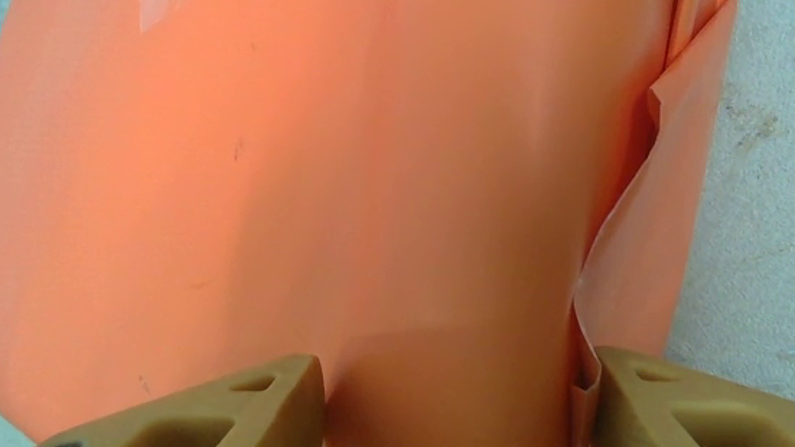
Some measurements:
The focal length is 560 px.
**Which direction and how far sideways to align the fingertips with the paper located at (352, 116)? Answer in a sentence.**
I'd say 1.7 centimeters to the left.

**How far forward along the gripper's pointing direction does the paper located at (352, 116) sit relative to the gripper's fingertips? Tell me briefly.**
Still 2.1 centimeters.

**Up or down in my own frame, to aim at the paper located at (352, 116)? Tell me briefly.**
In the picture, up.

